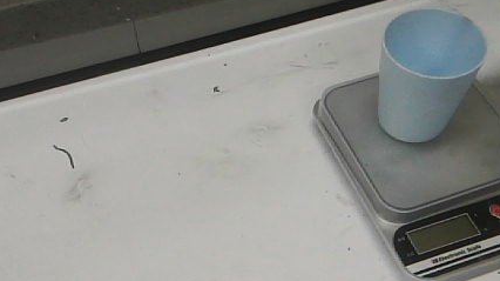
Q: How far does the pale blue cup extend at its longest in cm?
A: Roughly 9.9 cm.
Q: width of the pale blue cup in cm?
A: Roughly 6.5 cm.
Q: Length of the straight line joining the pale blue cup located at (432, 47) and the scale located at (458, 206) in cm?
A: Straight line: 12.7 cm.
